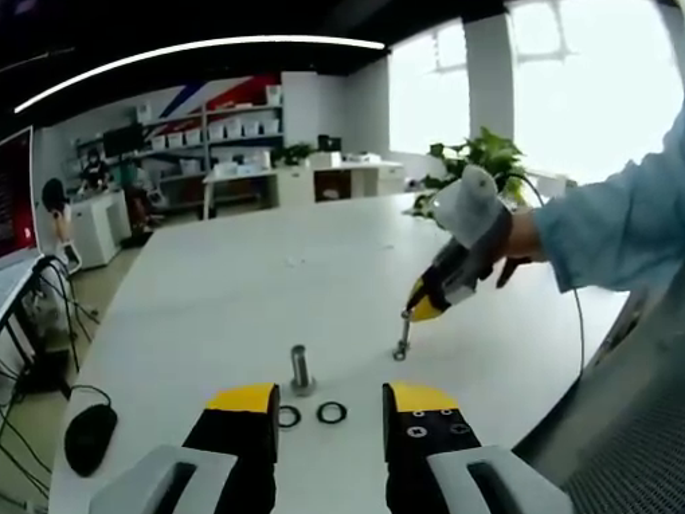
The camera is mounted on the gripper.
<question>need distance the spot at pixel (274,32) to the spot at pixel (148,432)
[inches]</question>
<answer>197.2 inches</answer>
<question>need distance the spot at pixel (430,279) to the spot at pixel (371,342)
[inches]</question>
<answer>5.3 inches</answer>
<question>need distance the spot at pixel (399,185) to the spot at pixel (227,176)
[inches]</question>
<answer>81.0 inches</answer>
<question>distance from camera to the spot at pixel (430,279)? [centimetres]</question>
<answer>34.5 centimetres</answer>
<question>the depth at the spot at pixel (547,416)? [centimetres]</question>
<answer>24.2 centimetres</answer>
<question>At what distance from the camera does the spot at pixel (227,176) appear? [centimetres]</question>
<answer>292.1 centimetres</answer>
